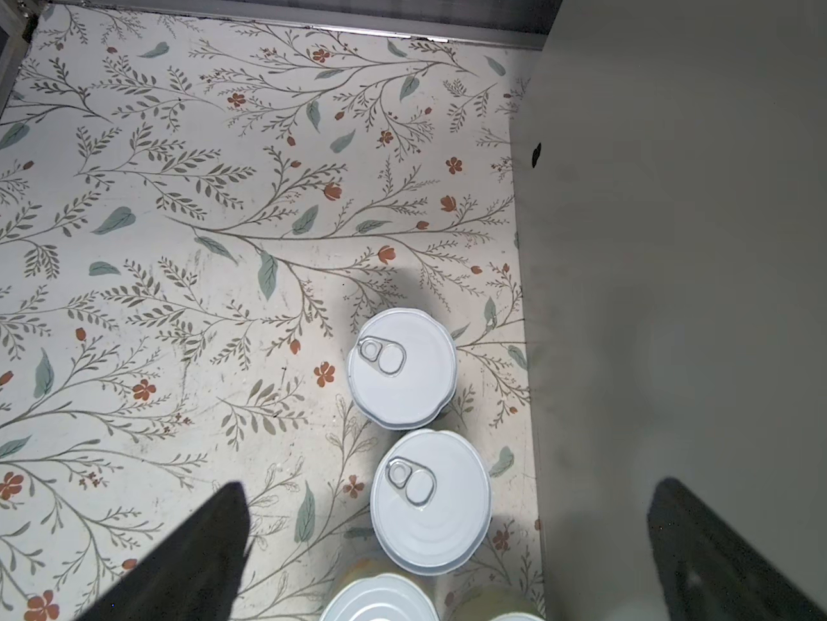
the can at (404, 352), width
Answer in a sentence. A grasp on the can at (404, 352) requires a jaw opening of about 0.073 m.
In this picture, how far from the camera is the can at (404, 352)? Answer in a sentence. The can at (404, 352) lies at roughly 0.292 m from the camera.
